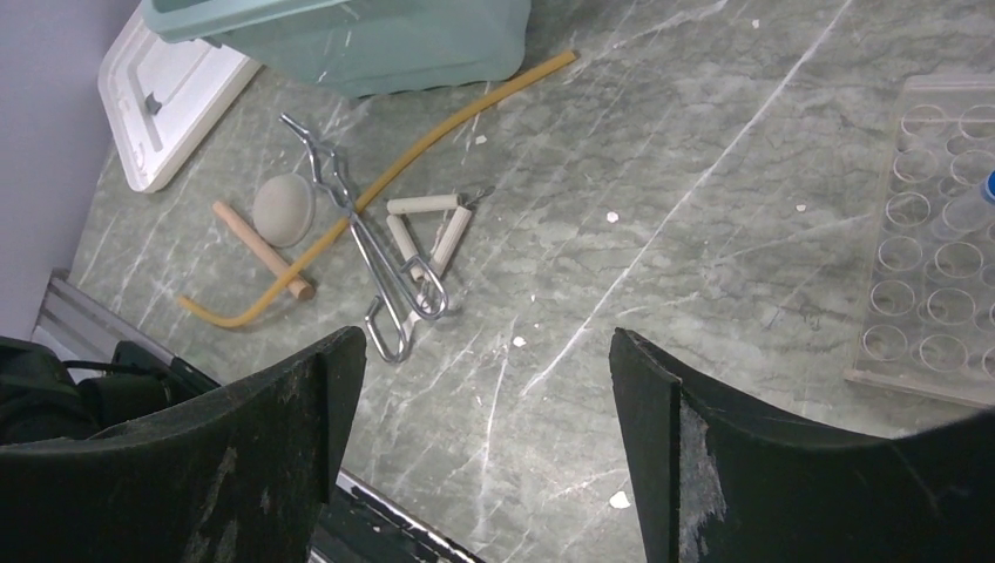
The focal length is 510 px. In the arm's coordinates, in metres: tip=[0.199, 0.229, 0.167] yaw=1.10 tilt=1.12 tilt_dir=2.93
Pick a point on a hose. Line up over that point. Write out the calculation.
Hose: pixel (527, 79)
Where the gripper would land: (627, 359)
Error right in the picture: about -0.057 m
Error up in the picture: about 0.185 m
Picture right, in the arm's axes = (cos(yaw), sin(yaw)) = (cos(1.10), sin(1.10)) = (0.454, 0.891)
Picture up, in the arm's axes = (-sin(yaw), cos(yaw)) = (-0.891, 0.454)
Move = error right * picture right + error up * picture up = -0.057 * (0.454, 0.891) + 0.185 * (-0.891, 0.454) = (-0.191, 0.033) m
Target = tip + move = (0.199, 0.229) + (-0.191, 0.033) = (0.008, 0.262) m
Length of the move = sqrt((-0.191)^2 + 0.033^2) = 0.194 m
Already lined up (within 0.02 m)? 0.194 >= 0.02, so no
